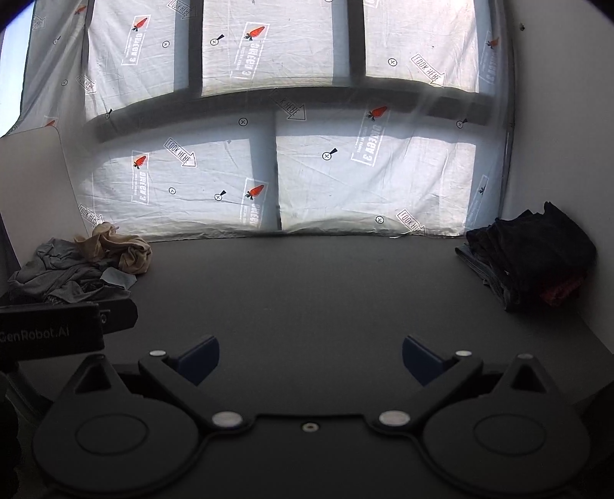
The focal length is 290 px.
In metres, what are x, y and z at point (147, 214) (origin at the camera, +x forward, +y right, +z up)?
(1.013, -0.676, 0.211)

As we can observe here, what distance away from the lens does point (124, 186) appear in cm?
93.7

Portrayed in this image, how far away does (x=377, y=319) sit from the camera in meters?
0.629

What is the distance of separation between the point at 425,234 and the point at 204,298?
814mm

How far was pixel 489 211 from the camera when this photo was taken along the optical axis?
966 mm

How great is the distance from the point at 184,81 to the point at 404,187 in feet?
2.887

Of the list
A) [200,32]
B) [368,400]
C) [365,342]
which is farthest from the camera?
[200,32]

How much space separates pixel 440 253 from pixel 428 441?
956 mm

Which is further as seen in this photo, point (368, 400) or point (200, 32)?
point (200, 32)

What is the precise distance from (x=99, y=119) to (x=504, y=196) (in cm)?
165.5

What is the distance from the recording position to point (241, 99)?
0.807 m

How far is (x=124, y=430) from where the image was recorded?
0.044 meters

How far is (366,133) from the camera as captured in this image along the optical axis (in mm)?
862

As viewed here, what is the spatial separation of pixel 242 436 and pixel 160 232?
1.187 m

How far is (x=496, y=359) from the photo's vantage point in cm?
48.6

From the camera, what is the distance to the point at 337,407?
432mm

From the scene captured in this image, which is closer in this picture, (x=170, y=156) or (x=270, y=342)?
(x=270, y=342)

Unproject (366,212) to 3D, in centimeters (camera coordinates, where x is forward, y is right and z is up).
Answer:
(103.4, 19.6, 20.1)

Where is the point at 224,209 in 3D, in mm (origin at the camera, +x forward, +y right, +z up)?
(1012, -331, 212)

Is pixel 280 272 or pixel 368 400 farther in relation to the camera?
pixel 280 272

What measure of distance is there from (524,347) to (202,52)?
127.7cm

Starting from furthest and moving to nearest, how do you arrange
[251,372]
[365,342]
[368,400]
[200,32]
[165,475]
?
[200,32], [365,342], [251,372], [368,400], [165,475]

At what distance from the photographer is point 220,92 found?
2.609ft
